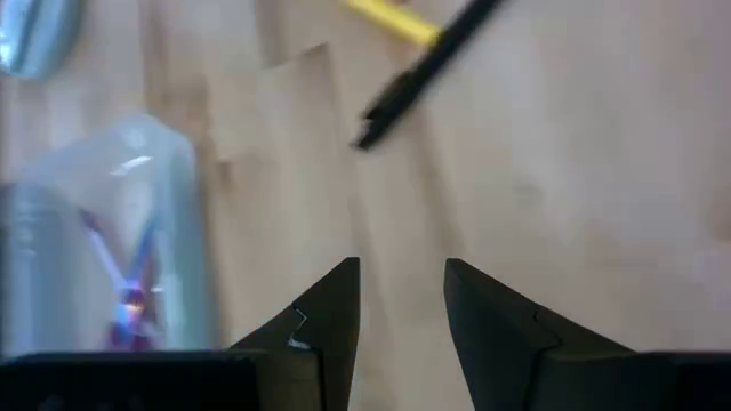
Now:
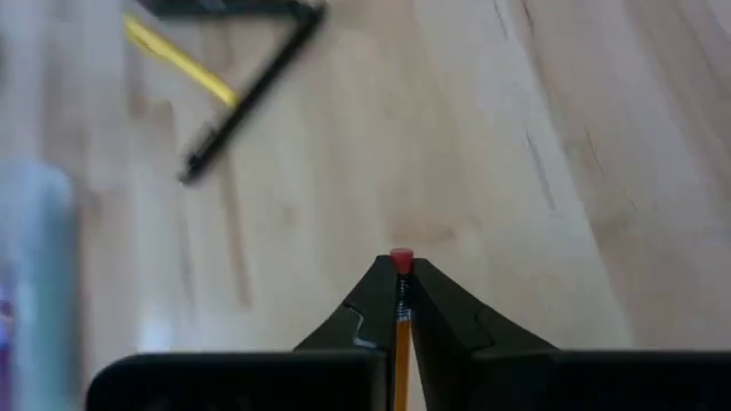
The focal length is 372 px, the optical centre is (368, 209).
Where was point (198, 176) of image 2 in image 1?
[379, 138]
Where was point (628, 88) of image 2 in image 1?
out of view
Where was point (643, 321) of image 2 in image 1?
out of view
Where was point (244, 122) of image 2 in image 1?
[445, 67]
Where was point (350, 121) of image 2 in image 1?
[623, 61]
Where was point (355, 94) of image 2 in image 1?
[631, 22]
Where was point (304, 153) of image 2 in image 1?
[546, 107]
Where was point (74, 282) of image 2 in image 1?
[209, 269]
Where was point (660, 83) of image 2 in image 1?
out of view
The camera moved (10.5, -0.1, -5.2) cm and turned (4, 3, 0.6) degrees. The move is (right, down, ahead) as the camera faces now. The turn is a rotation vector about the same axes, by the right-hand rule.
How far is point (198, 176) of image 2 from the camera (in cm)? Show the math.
Same point in image 1: (379, 138)
Lens distortion: small
Without the rotation = (379, 138) rotated by (-4, -3, -0.6) degrees = (359, 165)
Disparity in x = 359 - 198 = 161 px
Pixels from centre = 359 - 368 = -9 px
Depth = (focal length · move right - pixels from centre · move ahead) / disparity = (372 · 10.5 - (-9) · (-5.2)) / 161 = (3906 - 46.8) / 161 = 3859.2 / 161 = 24.0 cm
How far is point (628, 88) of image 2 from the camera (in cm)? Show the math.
Same point in image 1: out of view, so can't triangulate
Estimated depth ≈ 16.2 cm
